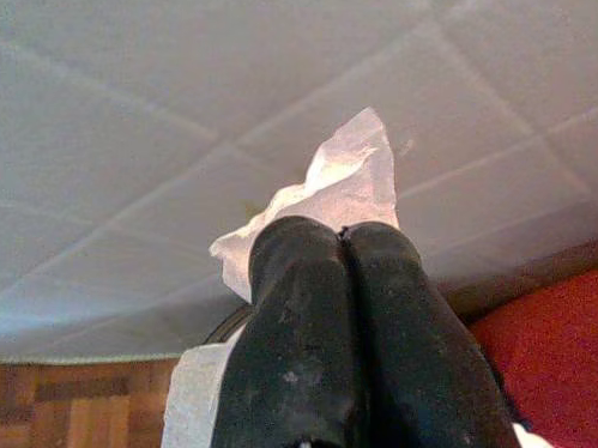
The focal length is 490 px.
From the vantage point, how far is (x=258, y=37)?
16.0 centimetres

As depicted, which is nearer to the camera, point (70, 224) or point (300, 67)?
point (300, 67)

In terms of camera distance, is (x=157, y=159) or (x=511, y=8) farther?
(x=157, y=159)

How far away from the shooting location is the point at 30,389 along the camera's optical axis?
709 millimetres

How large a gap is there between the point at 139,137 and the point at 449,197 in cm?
18.5

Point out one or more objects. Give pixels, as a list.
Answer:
- crumpled white tissue (333, 189)

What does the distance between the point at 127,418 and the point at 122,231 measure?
0.505 m

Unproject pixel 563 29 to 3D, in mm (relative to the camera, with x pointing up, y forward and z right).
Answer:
(70, 169, 96)

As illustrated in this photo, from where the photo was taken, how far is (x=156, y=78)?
174mm

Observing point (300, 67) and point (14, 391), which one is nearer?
point (300, 67)

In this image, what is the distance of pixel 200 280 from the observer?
1.329 ft

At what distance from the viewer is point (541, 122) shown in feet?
0.742

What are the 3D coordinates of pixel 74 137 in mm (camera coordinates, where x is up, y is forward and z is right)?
(36, 202, -91)

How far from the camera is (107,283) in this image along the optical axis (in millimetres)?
389

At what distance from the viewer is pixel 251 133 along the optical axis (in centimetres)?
20.8

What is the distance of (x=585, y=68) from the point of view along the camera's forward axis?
190mm

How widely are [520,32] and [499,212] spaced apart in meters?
0.184

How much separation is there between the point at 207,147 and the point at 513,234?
10.48 inches
